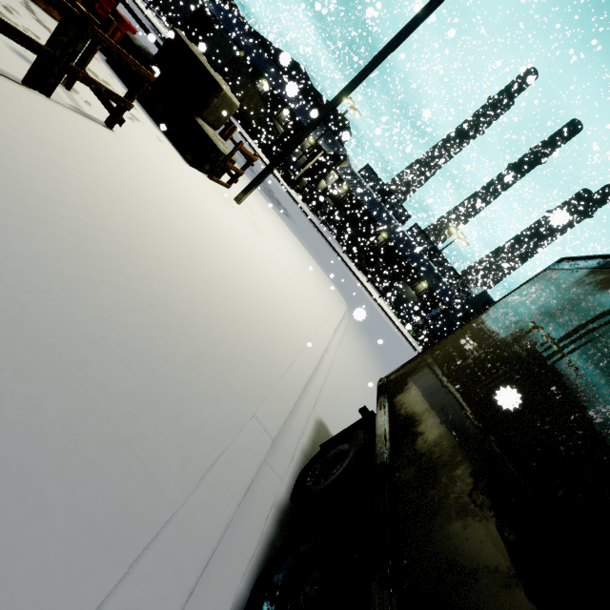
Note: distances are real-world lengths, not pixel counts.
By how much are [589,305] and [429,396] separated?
1.52 metres

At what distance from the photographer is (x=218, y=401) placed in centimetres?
289

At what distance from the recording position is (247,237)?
727 cm

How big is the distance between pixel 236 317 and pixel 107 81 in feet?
23.0

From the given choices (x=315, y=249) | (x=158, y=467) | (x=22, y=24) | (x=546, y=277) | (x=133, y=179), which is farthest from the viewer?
(x=315, y=249)

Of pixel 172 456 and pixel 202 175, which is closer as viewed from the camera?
pixel 172 456

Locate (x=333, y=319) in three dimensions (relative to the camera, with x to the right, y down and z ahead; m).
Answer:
(0.81, 0.42, 8.74)

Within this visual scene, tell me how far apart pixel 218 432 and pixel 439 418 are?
188 cm

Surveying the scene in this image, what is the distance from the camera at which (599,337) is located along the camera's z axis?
82.2 inches

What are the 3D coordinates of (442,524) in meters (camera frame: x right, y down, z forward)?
(0.74, 1.18, 1.64)

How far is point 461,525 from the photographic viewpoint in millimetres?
1562

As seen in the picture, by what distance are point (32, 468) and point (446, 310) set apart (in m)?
44.7

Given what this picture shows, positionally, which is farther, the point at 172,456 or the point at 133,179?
the point at 133,179

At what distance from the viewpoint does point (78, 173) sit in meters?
3.48

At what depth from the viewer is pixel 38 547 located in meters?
1.37

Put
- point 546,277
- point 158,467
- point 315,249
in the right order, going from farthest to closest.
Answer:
point 315,249
point 546,277
point 158,467

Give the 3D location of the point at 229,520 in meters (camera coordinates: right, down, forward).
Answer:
(-0.54, 1.53, 2.16)

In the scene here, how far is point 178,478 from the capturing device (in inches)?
82.3

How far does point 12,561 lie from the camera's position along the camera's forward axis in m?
1.29

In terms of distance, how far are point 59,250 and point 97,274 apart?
32 centimetres

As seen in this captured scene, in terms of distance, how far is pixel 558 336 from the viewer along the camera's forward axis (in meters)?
2.43

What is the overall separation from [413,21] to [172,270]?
325 inches

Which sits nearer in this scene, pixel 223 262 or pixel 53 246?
pixel 53 246
